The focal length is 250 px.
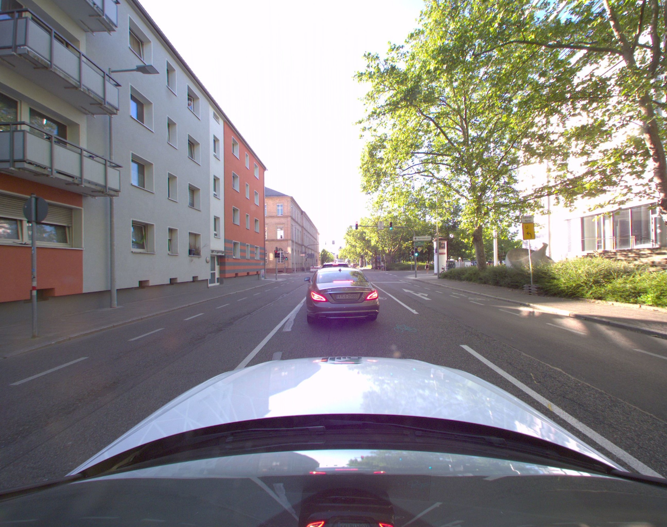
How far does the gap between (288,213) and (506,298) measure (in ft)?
128

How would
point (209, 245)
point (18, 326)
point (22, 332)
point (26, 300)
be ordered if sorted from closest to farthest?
point (22, 332), point (18, 326), point (26, 300), point (209, 245)

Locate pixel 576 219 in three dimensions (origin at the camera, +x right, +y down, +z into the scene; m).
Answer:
(22.18, -3.90, 23.24)

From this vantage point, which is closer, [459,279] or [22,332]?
[22,332]

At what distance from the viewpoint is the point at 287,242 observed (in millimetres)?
44669

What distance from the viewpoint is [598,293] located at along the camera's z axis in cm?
855

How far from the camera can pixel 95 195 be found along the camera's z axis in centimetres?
832

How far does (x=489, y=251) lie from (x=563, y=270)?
5006 centimetres

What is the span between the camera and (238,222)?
68.6ft

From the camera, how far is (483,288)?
1392 centimetres

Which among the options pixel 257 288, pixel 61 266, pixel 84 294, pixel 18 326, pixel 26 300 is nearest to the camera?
pixel 18 326

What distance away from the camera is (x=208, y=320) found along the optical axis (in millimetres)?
7307

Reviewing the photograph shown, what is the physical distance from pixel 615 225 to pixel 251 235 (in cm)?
3172

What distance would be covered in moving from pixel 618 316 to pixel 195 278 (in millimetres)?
17878

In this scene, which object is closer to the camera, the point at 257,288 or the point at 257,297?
the point at 257,297

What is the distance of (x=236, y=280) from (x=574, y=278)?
2065 centimetres

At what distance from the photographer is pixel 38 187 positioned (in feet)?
23.2

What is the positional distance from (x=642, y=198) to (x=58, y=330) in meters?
17.7

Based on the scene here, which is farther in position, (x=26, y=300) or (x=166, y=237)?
(x=166, y=237)

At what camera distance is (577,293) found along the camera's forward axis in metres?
9.28

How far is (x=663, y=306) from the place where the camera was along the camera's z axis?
6812 millimetres

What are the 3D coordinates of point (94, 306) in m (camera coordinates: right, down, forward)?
(-8.59, 1.55, 8.78)

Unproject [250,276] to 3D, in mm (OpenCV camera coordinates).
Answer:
(-8370, 1329, 23731)
